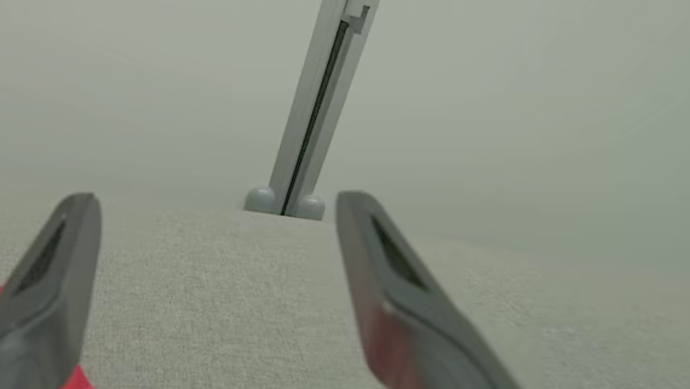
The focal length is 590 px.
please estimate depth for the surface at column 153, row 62 About 675 mm.
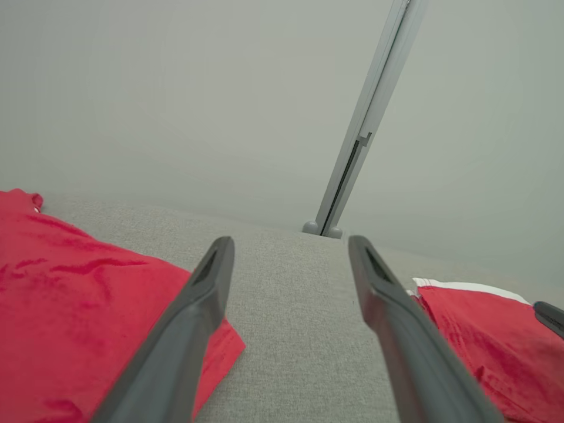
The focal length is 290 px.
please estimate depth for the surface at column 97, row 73 About 588 mm.
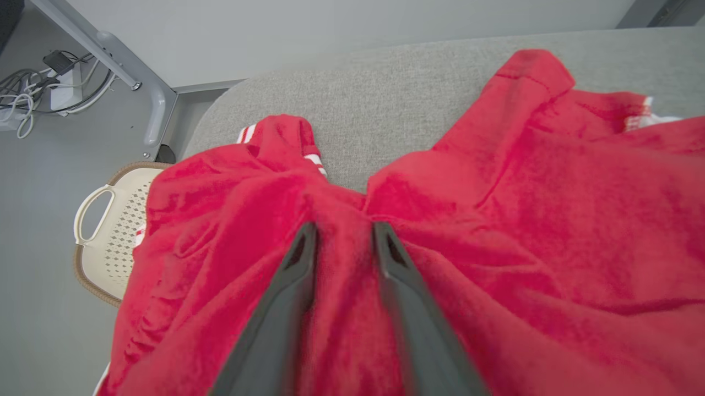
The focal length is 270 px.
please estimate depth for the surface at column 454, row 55 About 203 mm.
